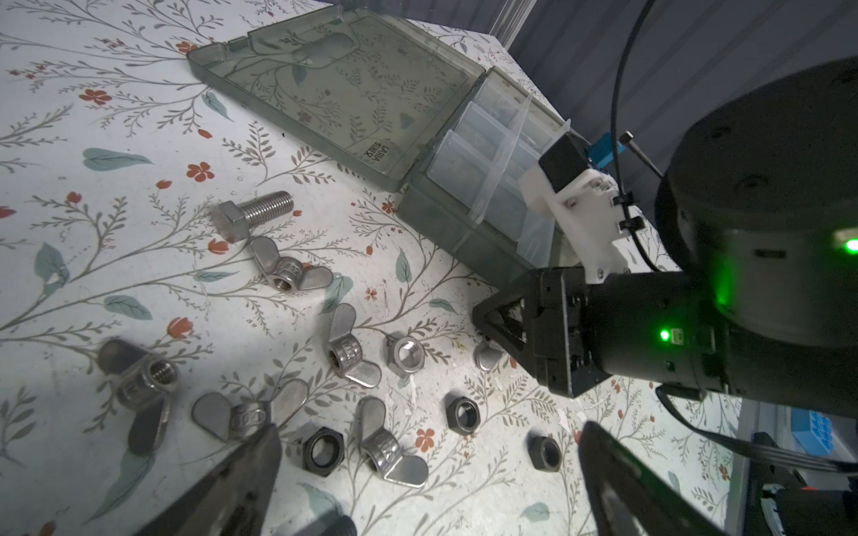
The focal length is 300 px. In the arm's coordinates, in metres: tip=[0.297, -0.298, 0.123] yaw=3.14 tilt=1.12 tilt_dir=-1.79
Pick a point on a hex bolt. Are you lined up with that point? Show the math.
Hex bolt: at (252, 215)
Spot straight below the gripper: (350, 466)
Offset right in the picture: about -0.089 m
Offset up in the picture: about 0.133 m
Picture right, in the arm's axes = (cos(yaw), sin(yaw)) = (cos(3.14), sin(3.14)) = (-1.000, 0.002)
Picture up, in the arm's axes = (-sin(yaw), cos(yaw)) = (-0.002, -1.000)
Move = offset right * picture right + offset up * picture up = -0.089 * (-1.000, 0.002) + 0.133 * (-0.002, -1.000) = (0.089, -0.133) m
New position = tip + move = (0.297, -0.298) + (0.089, -0.133) = (0.386, -0.431) m
Length of the move = sqrt(0.089^2 + (-0.133)^2) = 0.160 m
Lined up (within 0.02 m)? 0.160 >= 0.02, so no
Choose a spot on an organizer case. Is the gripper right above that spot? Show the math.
Organizer case: at (446, 228)
Spot straight below the gripper: (350, 466)
Offset right in the picture: about 0.053 m
Offset up in the picture: about 0.163 m
Picture right, in the arm's axes = (cos(yaw), sin(yaw)) = (cos(3.14), sin(3.14)) = (-1.000, 0.002)
Picture up, in the arm's axes = (-sin(yaw), cos(yaw)) = (-0.002, -1.000)
Move = offset right * picture right + offset up * picture up = 0.053 * (-1.000, 0.002) + 0.163 * (-0.002, -1.000) = (-0.053, -0.163) m
New position = tip + move = (0.297, -0.298) + (-0.053, -0.163) = (0.244, -0.461) m
Length of the move = sqrt((-0.053)^2 + (-0.163)^2) = 0.171 m
Lined up (within 0.02 m)? 0.171 >= 0.02, so no
